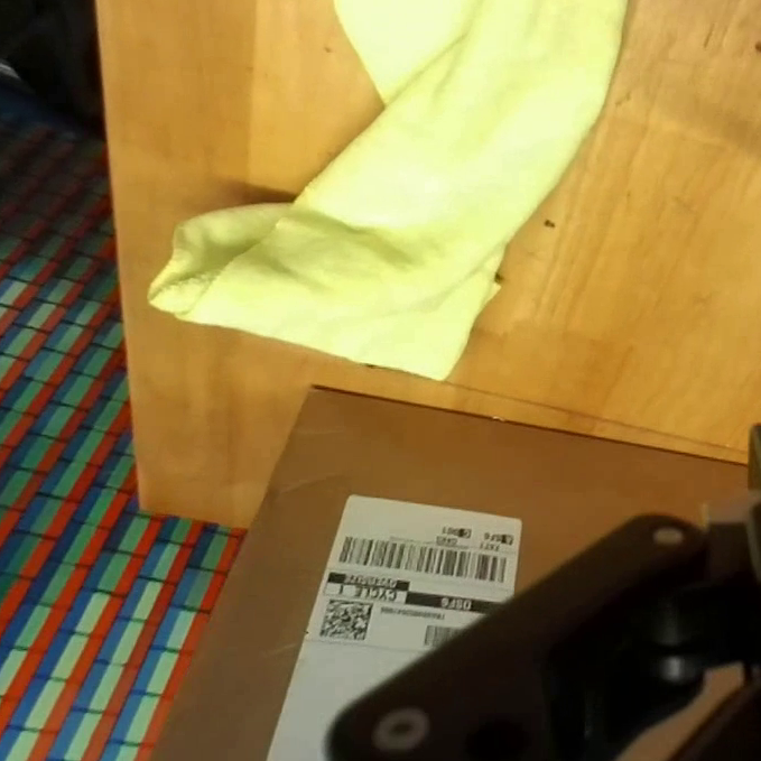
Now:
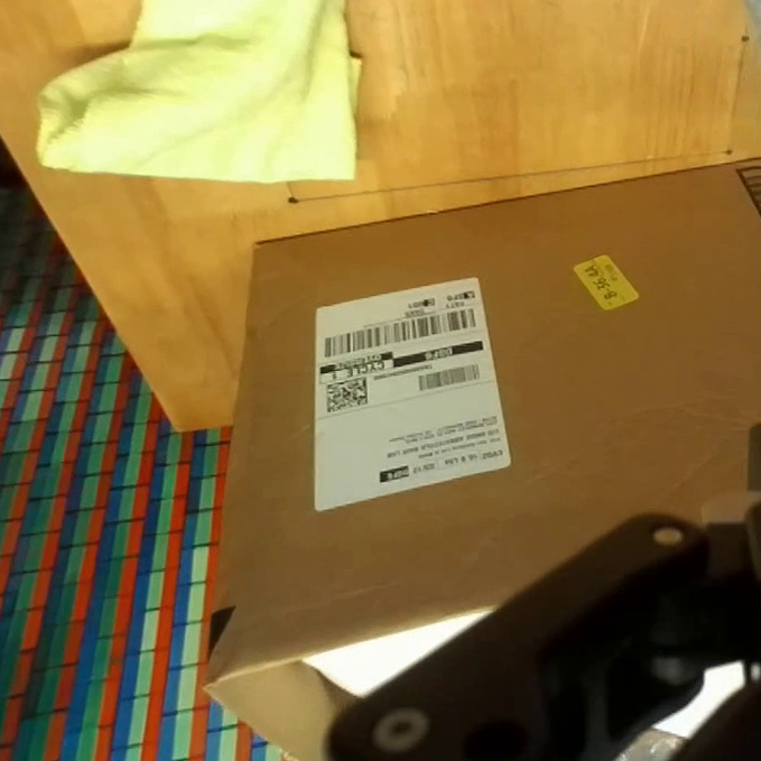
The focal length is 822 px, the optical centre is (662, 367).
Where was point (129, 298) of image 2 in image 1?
[159, 385]
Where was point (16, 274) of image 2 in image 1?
[44, 224]
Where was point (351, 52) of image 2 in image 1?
[496, 276]
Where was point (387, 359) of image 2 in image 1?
[401, 589]
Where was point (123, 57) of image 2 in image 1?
[278, 219]
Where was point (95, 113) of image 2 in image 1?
[227, 277]
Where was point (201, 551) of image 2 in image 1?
[99, 599]
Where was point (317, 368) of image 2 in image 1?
[327, 572]
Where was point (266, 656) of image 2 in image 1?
out of view
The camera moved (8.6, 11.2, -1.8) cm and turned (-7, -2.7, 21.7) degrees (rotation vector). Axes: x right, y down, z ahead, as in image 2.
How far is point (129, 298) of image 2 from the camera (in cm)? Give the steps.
Same point in image 1: (159, 385)
Lens distortion: small
With the camera's turn undone = (159, 385) rotated by (7, 2.7, -21.7) degrees = (236, 459)
Parallax in y = 459 - 298 = 161 px
Pixels from centre = 459 - 367 = 92 px
Depth = (focal length * move down - pixels from centre * move ahead) / parallax = (822 * 11.2 - 92 * (-1.8)) / 161 = (9206.4 - (-165.6)) / 161 = 9372 / 161 = 58.2 cm
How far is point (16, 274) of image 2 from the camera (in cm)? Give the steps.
Same point in image 1: (44, 224)
Lens distortion: small
With the camera's turn undone = (44, 224) rotated by (7, 2.7, -21.7) degrees = (68, 357)
Parallax in y = 357 - 274 = 83 px
Pixels from centre = 357 - 367 = -10 px
Depth = (focal length * move down - pixels from centre * move ahead) / parallax = (822 * 11.2 - (-10) * (-1.8)) / 83 = (9206.4 - 18) / 83 = 9188.4 / 83 = 110.7 cm
